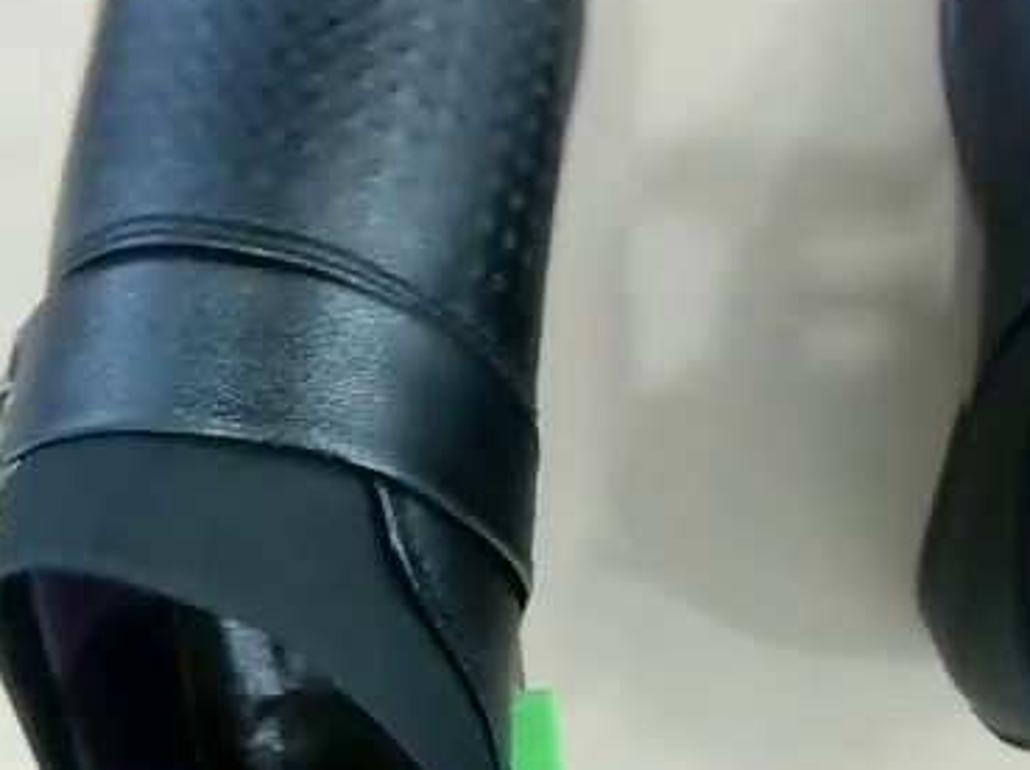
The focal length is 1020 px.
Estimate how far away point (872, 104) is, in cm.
25.1
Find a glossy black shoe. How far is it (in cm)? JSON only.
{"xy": [266, 447], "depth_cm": 10.1}
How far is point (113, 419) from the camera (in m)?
0.101
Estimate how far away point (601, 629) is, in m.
0.289
